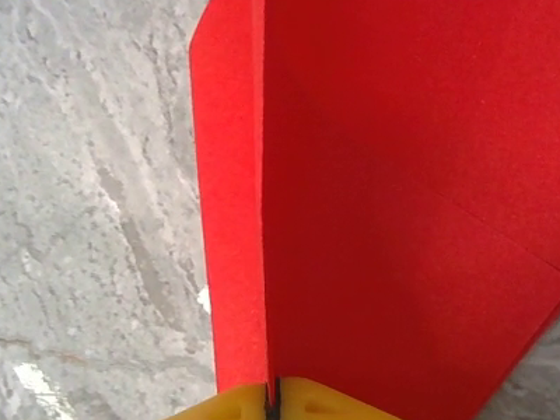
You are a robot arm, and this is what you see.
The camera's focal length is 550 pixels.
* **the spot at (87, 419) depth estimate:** 14 cm.
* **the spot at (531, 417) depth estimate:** 9 cm.
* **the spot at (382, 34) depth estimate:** 10 cm.
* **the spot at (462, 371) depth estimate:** 9 cm.
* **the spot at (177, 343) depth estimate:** 12 cm.
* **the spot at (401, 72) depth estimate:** 10 cm.
